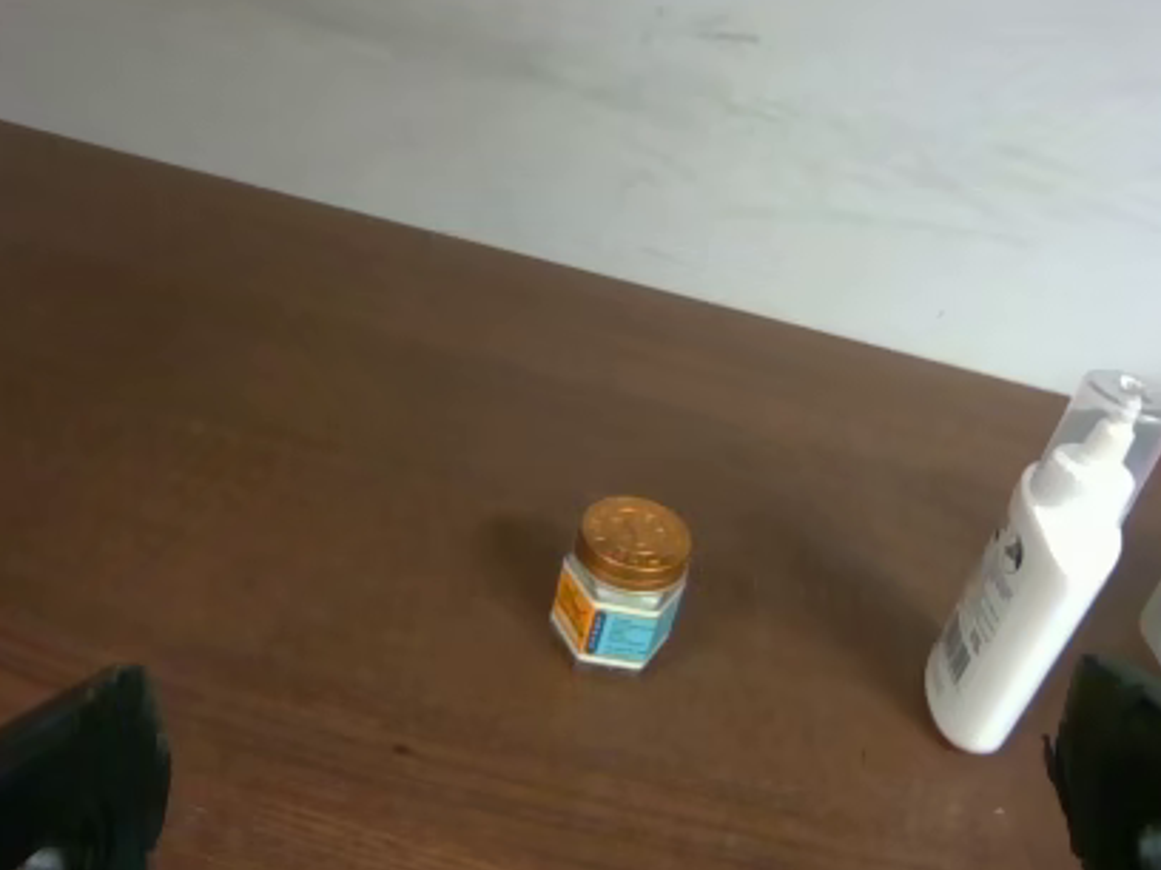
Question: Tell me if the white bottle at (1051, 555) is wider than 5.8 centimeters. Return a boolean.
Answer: False

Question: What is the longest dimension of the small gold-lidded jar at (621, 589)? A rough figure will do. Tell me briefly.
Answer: Best guess, 6 centimeters.

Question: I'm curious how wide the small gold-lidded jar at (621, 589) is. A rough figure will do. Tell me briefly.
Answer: Close to 4 centimeters.

